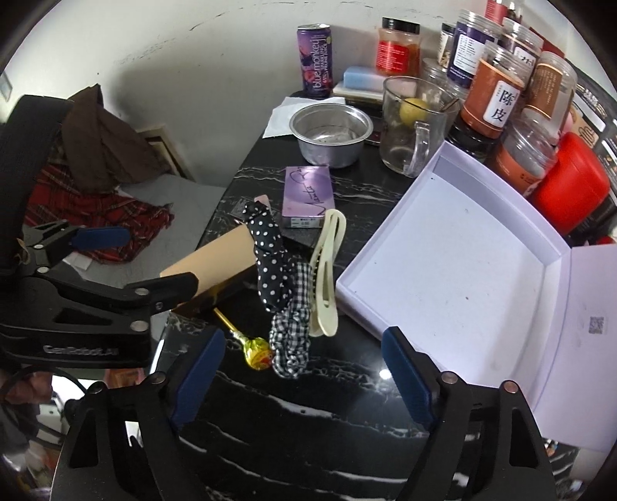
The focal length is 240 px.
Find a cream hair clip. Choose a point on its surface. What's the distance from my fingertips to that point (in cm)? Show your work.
Where the fingertips would meet: pixel (305, 328), depth ~ 12.9 cm
Cream hair clip: pixel (328, 270), depth ~ 20.6 cm
Ahead = object depth - fingertip depth = 20.6 - 12.9 = 7.7 cm
Right of the fingertips ~ 2.0 cm
Down from the fingertips ~ -3.0 cm
Distance = sqrt(ahead**2 + right**2 + down**2) = sqrt(7.7**2 + 2.0**2 + (-3.0)**2) = 8.5 cm
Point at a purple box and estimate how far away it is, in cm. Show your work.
Location: (307, 197)
Edge pixels: (284, 197), (333, 197)
Size in pixels = 333 - 284 = 49 px
Physical size ~ 4.9 cm
Depth = focal length * physical size / size in pixels = 240 * 4.9 / 49 = 24.0 cm
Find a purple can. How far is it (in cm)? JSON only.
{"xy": [314, 60], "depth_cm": 28.5}
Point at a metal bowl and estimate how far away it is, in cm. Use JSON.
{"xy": [332, 131], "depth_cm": 29.2}
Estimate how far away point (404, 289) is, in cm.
20.9
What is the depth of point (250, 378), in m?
0.193
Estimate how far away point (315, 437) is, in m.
0.167
